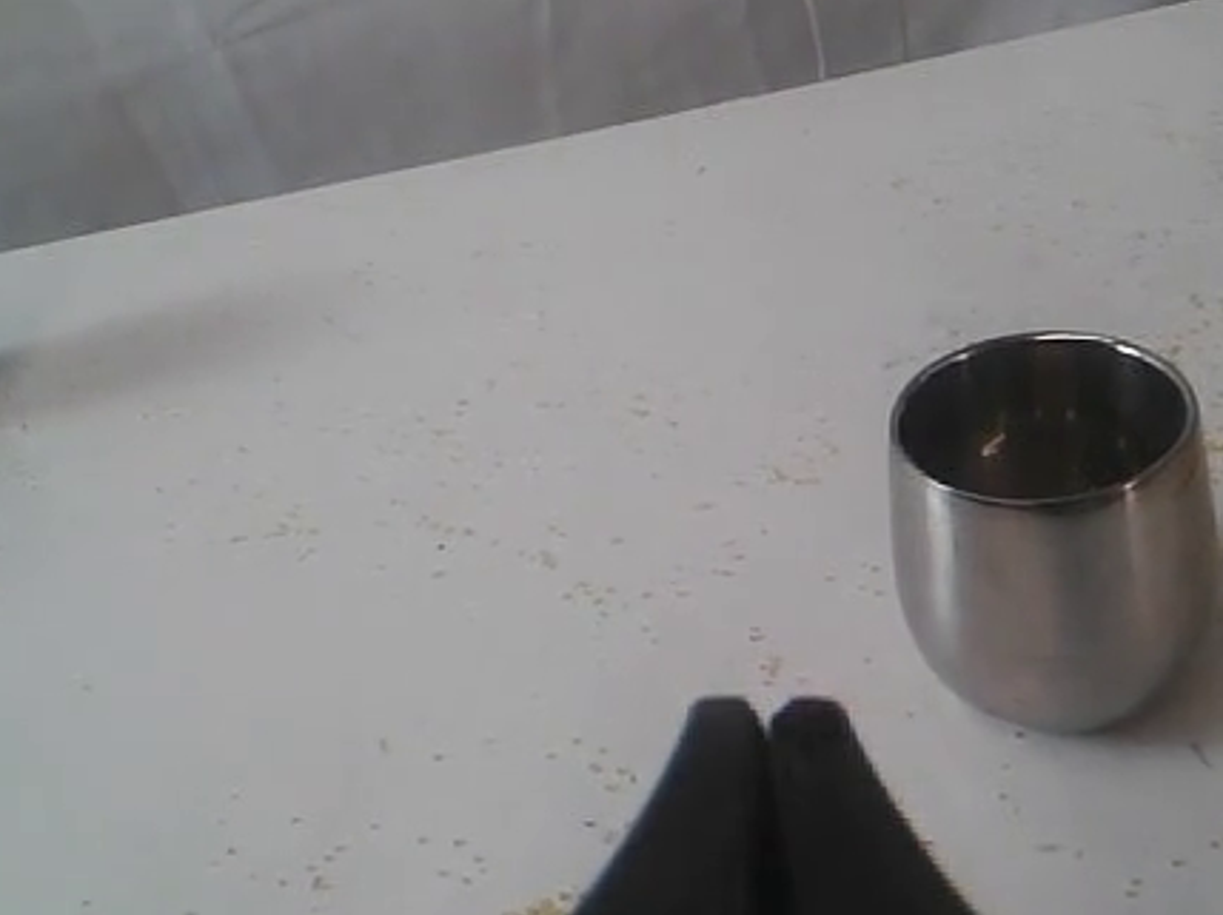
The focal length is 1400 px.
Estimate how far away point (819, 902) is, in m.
0.085
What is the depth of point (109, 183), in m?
0.786
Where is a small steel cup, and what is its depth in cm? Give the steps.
Pixel: (1013, 434)
Opposite edges: (1053, 334), (1053, 731)
Span in pixels = 731 - 334 = 397 px
Actual span: about 9.1 cm
Depth = focal length * actual span / span in pixels = 1400 * 9.1 / 397 = 32.1 cm
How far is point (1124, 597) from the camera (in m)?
0.292
